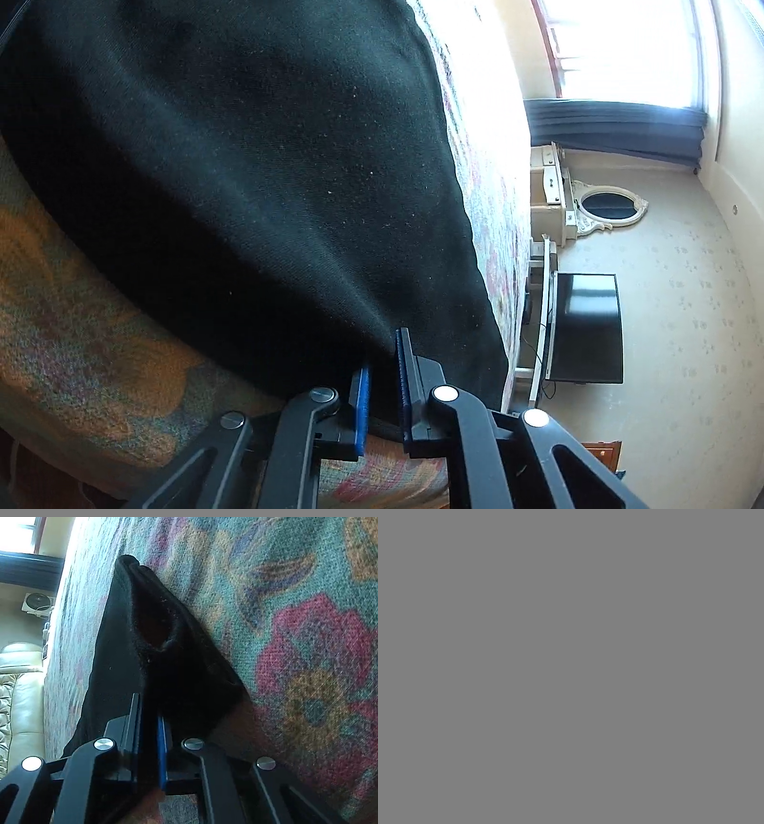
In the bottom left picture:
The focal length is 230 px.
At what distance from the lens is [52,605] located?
249.6 cm

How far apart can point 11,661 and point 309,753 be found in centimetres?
227.1

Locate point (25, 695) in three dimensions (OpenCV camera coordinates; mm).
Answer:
(-1285, 243, 1513)

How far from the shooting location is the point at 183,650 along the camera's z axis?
0.11m

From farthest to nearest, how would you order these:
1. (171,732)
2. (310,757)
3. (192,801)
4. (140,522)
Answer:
(140,522)
(192,801)
(171,732)
(310,757)

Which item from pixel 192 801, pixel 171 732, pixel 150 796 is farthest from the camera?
pixel 150 796

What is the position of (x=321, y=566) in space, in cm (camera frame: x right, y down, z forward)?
(5.0, -3.5, 6.8)

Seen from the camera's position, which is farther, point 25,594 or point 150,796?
point 25,594

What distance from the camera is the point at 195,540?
0.13 meters

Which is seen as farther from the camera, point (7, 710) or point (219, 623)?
point (7, 710)

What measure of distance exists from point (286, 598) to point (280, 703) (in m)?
0.04

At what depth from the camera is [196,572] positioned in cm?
13.0

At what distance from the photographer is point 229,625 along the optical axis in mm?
109

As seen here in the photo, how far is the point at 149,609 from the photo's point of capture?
0.463 feet

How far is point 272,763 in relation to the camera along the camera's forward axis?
7.7 cm

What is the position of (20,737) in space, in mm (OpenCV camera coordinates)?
(-1157, 527, 1275)

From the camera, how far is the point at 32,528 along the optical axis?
2.20 metres

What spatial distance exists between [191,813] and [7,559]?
11.238 feet

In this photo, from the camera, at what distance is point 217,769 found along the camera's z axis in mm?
73

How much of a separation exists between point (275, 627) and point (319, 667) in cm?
2.6

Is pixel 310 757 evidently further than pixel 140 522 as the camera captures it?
No

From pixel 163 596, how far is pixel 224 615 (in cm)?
4.7

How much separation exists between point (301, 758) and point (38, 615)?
10.223 ft
